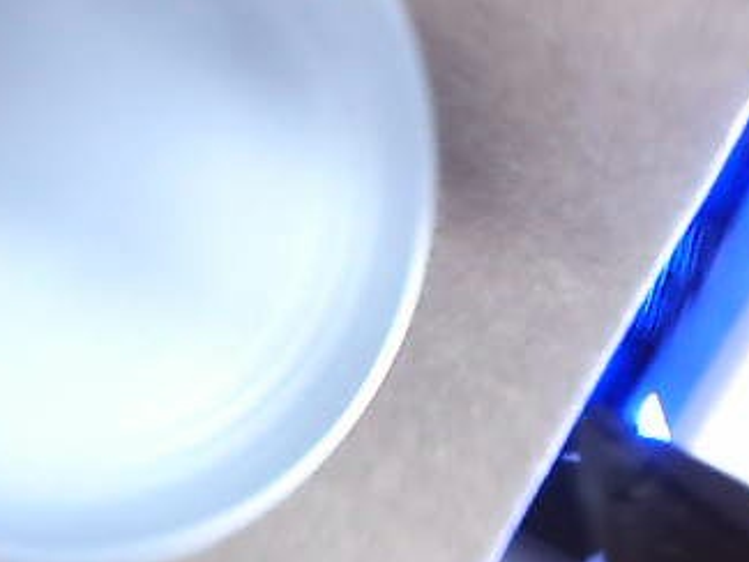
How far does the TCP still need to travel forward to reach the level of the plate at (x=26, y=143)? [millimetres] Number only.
148
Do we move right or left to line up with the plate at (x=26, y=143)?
left
